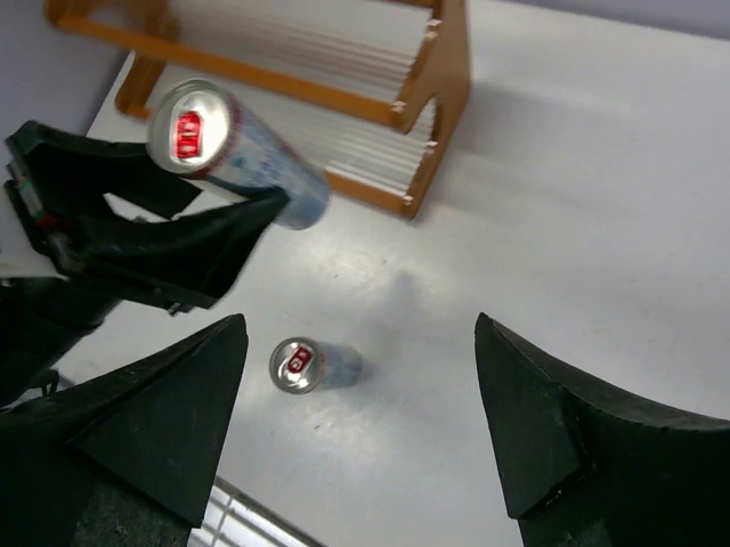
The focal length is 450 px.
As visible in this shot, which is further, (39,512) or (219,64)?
(219,64)

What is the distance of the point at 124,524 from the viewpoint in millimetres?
81

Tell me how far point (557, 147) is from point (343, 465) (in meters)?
0.443

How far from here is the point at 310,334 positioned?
550 millimetres

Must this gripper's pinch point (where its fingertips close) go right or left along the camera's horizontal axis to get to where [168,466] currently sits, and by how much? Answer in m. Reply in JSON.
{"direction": "left", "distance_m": 0.039}

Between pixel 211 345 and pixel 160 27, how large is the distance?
2.385 feet

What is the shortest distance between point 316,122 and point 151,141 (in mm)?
404

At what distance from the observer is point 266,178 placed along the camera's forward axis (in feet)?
0.868

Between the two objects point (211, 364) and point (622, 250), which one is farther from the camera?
point (622, 250)

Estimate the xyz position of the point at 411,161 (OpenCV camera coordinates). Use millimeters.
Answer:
(47, -137, 560)

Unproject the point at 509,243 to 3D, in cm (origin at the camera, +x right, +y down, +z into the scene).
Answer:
(15.5, -3.1, 51.3)

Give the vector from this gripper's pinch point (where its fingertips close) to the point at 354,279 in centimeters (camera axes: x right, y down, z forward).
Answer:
(-1.9, -0.7, 40.2)

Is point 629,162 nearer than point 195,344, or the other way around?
point 195,344

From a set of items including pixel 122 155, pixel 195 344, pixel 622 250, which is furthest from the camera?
pixel 622 250

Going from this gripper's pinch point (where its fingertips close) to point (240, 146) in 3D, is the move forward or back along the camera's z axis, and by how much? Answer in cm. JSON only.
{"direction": "forward", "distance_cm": 8.6}

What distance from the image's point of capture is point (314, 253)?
22.50 inches

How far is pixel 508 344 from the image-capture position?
11.3 centimetres

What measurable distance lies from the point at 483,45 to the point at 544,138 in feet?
0.508

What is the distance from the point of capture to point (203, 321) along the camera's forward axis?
0.591m

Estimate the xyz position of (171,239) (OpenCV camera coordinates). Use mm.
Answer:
(-104, -16, 230)

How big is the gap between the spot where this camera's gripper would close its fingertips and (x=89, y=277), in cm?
14.9

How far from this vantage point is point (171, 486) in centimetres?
9.7

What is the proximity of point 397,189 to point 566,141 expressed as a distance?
205mm

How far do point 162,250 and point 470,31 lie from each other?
1.717ft

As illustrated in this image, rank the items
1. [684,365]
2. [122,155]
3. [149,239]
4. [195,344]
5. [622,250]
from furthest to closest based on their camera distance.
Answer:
[622,250] > [684,365] > [122,155] > [149,239] > [195,344]

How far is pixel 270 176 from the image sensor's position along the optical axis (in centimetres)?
26.6

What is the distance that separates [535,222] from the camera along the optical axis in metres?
0.510
